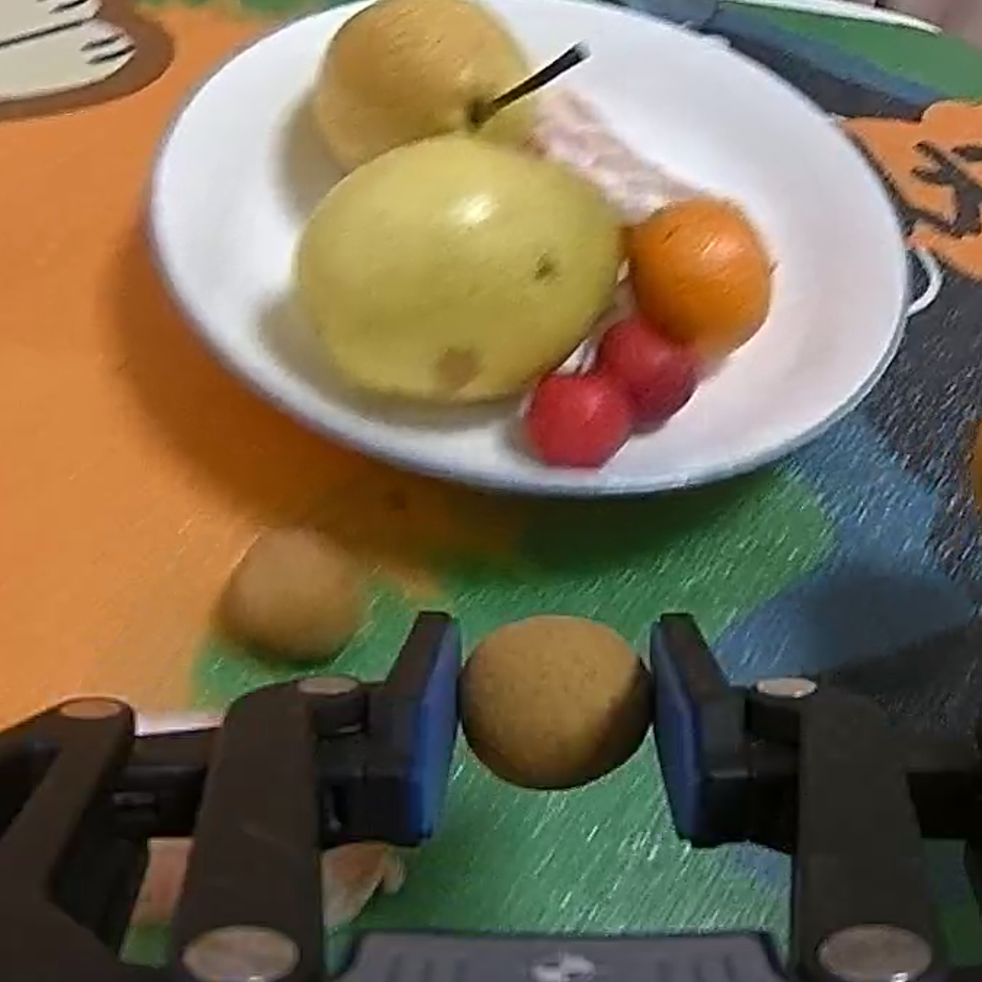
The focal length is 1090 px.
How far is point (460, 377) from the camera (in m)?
0.24
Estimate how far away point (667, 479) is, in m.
0.22
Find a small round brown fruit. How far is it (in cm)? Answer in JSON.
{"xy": [555, 701], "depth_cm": 14.2}
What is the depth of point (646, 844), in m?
0.21
